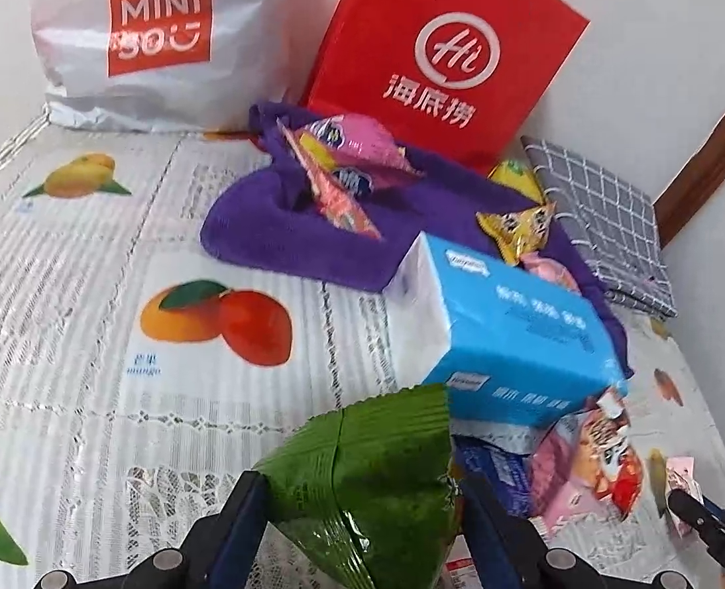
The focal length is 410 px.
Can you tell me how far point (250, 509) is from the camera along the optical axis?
9.0cm

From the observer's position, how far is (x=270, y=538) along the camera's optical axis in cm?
13.7

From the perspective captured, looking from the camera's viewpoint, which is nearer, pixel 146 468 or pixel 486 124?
pixel 146 468

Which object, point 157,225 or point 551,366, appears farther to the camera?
point 157,225

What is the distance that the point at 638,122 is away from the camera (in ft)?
1.720

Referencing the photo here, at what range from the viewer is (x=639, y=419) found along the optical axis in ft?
1.010

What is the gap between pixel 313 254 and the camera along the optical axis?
244 mm

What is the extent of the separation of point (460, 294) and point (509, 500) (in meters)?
0.106

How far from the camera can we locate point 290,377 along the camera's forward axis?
0.199 meters

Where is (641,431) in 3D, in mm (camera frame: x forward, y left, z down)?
(298, -261, 113)

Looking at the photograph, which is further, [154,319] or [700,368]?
[700,368]

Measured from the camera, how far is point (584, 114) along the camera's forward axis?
0.517 m

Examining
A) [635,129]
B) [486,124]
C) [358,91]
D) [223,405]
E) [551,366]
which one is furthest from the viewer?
[635,129]

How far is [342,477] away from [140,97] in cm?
35.4

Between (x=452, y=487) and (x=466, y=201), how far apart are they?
0.391m

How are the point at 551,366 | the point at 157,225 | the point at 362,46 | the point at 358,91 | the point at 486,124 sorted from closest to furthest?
1. the point at 551,366
2. the point at 157,225
3. the point at 362,46
4. the point at 358,91
5. the point at 486,124

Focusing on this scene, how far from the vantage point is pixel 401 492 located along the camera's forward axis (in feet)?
0.292

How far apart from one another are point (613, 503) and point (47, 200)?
0.454m

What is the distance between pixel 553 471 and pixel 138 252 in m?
0.267

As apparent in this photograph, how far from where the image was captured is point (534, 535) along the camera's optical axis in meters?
0.075

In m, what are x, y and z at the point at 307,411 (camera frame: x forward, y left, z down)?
(0.188, 0.026, 0.056)

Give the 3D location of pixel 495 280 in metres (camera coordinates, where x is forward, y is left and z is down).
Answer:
(0.226, -0.076, -0.010)

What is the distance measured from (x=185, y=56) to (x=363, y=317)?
0.263 meters
